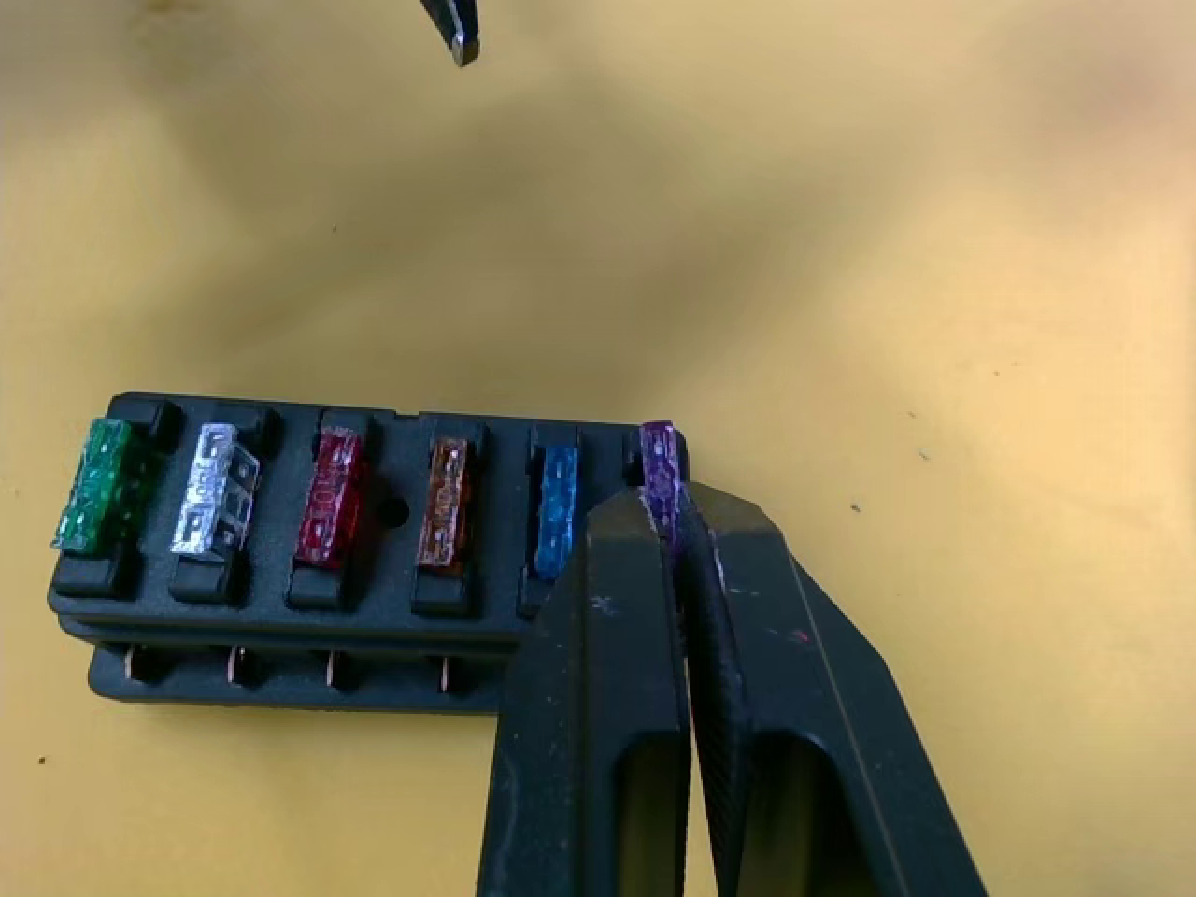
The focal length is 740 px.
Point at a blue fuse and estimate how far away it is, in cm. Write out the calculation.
Position in the image: (557, 486)
Edges: (551, 580), (562, 448)
Span in the image = √((562 - 551)² + (580 - 448)²) = 132 px
Real span ≈ 2.2 cm
Distance from the camera = focal length · real span / span in the image = 740 · 2.2 / 132 = 12.3 cm
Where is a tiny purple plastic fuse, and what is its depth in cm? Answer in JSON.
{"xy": [658, 438], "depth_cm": 10.8}
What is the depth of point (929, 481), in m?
0.157
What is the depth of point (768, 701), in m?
0.061
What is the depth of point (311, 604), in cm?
10.9
